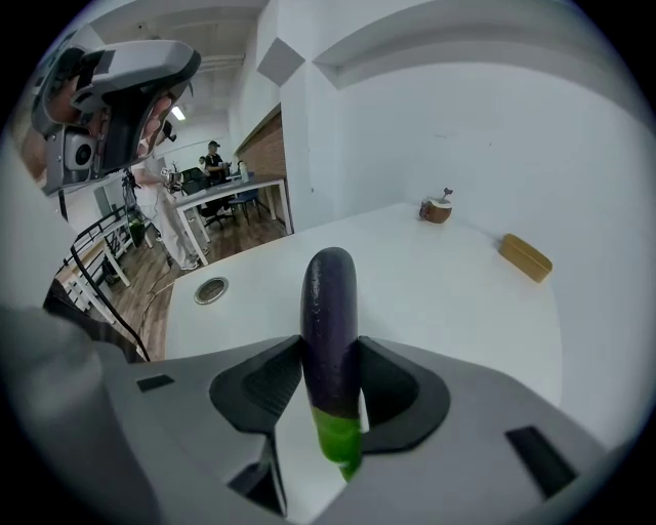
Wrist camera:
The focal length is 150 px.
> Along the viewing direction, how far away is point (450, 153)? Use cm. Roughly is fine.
approx. 40 cm
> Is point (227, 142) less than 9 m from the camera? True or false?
true
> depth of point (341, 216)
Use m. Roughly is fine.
approx. 1.07 m
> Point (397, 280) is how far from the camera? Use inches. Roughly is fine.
approx. 10 in
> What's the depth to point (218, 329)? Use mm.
approx. 182 mm
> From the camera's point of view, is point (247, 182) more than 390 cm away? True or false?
false
